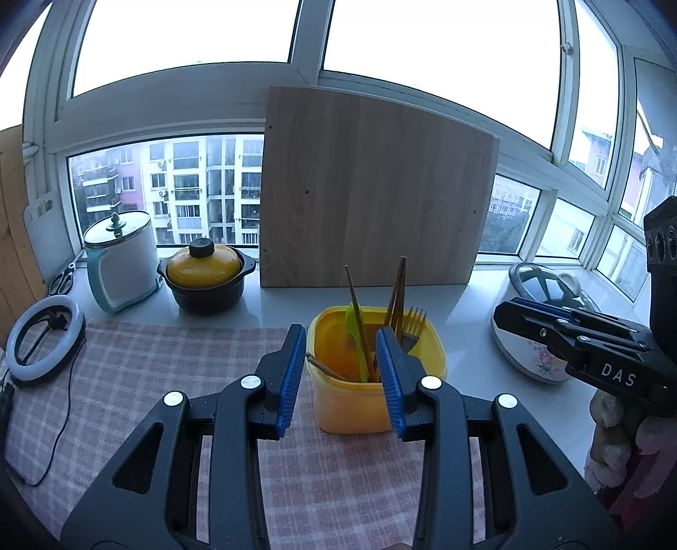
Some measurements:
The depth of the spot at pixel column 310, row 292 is fifty-two centimetres.
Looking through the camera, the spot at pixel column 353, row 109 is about forty centimetres away.
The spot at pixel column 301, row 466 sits twenty-three centimetres from the camera.
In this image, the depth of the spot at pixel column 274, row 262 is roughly forty-nine centimetres.
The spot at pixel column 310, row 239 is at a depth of forty-nine centimetres.
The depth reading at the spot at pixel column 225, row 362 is thirty-four centimetres.
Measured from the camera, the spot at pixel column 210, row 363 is thirty-three centimetres away.
